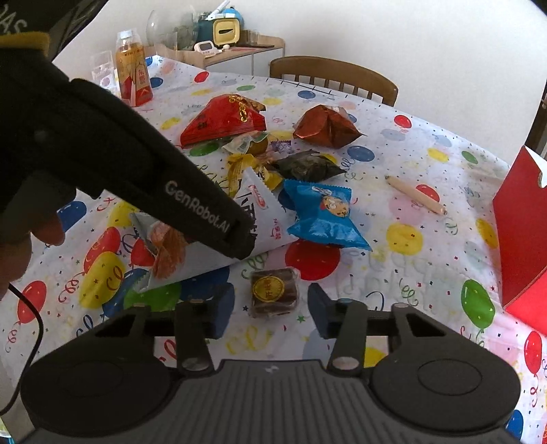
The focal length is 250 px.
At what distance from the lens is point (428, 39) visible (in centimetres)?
69.8

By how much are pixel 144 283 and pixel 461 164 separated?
47.7cm

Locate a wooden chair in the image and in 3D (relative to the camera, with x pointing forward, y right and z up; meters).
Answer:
[335, 79], at (0.745, 0.220, 0.506)

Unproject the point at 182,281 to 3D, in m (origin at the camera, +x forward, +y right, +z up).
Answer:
(0.187, -0.068, -0.041)

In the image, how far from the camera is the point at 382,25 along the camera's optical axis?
0.758 m

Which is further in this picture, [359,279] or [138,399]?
[359,279]

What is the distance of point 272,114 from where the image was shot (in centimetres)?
40.8

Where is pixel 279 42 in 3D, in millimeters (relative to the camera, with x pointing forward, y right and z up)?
(997, 43, 891)

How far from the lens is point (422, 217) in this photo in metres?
0.244

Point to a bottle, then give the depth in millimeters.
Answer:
[133, 75], 414 millimeters

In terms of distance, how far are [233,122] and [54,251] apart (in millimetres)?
259

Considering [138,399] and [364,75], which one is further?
[364,75]

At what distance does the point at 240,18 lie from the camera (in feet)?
3.069

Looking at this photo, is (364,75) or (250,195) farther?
(364,75)

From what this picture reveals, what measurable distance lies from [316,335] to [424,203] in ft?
0.662

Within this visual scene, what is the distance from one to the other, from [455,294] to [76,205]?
411 millimetres

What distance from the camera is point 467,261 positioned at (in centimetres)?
20.4

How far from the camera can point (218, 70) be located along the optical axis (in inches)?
28.21

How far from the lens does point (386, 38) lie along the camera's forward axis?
794 mm
